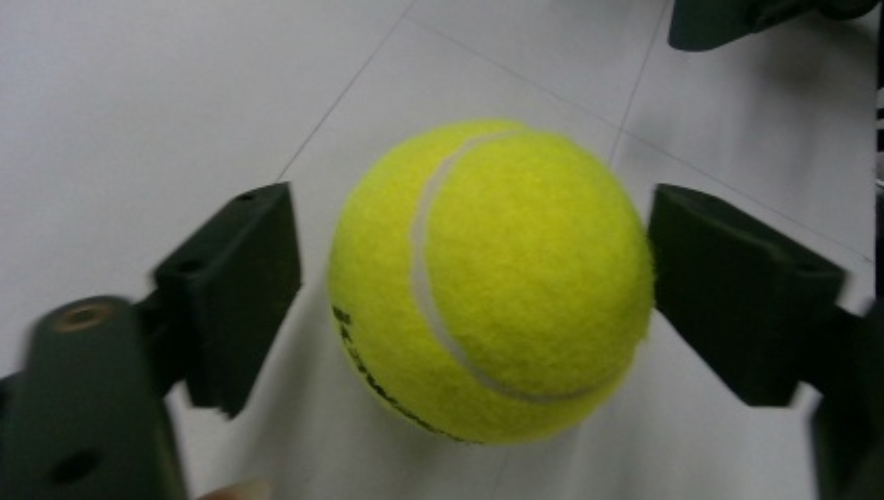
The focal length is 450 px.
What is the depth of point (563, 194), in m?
0.068
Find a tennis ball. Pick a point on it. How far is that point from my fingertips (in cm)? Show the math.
Where the fingertips would meet: at (461, 230), depth ≈ 10.8 cm
Tennis ball: at (490, 282), depth ≈ 6.3 cm
Forward = object depth - fingertip depth = 6.3 - 10.8 = -4.5 cm
Right of the fingertips ≈ 0.2 cm
Down from the fingertips ≈ 0.9 cm
Distance = sqrt(forward^2 + right^2 + down^2) = sqrt((-4.5)^2 + 0.2^2 + 0.9^2) = 4.6 cm
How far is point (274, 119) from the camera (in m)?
0.141
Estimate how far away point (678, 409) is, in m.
0.132
